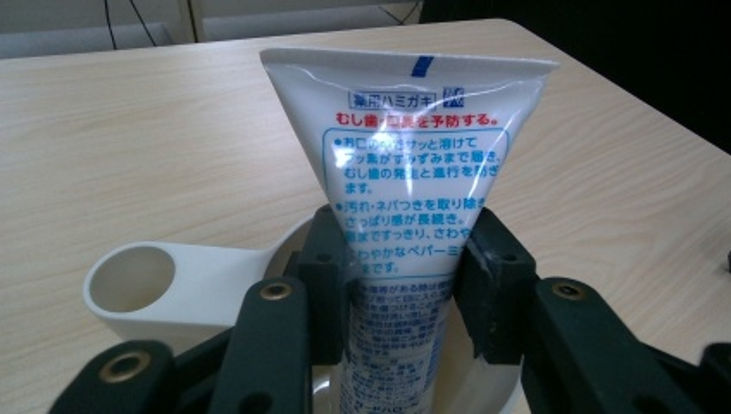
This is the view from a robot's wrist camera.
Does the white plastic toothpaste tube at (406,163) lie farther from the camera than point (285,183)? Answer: No.
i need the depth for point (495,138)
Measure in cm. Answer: Measured from the camera, point (495,138) is 8.0 cm away.
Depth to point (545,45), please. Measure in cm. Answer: From where the picture was taken, point (545,45) is about 49.2 cm away.
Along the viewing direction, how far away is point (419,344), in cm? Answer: The depth of point (419,344) is 8.4 cm.
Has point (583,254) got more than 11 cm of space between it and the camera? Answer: Yes.
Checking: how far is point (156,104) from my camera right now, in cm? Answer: Along the camera's viewing axis, point (156,104) is 29.8 cm out.
